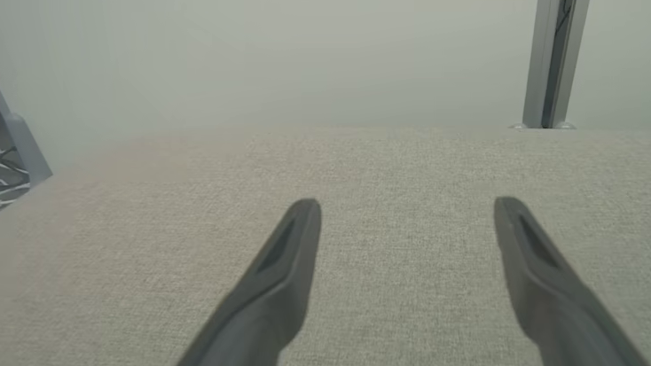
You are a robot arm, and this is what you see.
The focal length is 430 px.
Depth to point (636, 13), please. Report lengths in cm. Answer: 52.7 centimetres.
How far apart are point (460, 229) and point (392, 89) in real space, point to point? Report lengths in cm. Answer: 44.9 centimetres.
Depth of point (376, 23) from the viewer? Report lengths in cm. Answer: 62.9 centimetres.
is point (460, 229) behind point (392, 89) depth-wise
Answer yes or no. Answer: No.
Which has more distance from the camera: point (106, 50) or point (486, 281)? Answer: Point (106, 50).
Give me the direct distance from point (636, 13) to point (106, 50). Report lengths in cm. Answer: 80.5 centimetres.
